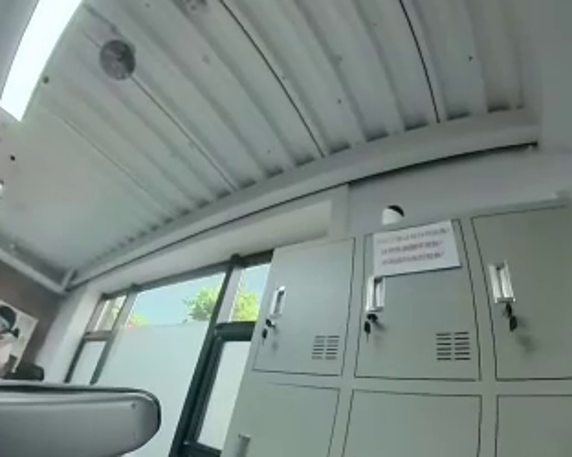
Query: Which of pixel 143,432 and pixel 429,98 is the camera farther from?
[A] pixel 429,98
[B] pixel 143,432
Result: A
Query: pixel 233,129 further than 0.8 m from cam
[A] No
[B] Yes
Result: B
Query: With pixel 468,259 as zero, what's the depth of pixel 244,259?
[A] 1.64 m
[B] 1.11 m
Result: A
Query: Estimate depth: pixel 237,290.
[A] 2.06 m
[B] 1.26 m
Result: A
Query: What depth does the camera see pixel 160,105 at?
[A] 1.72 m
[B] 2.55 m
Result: A
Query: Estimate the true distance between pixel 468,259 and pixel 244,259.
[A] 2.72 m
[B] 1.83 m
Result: B
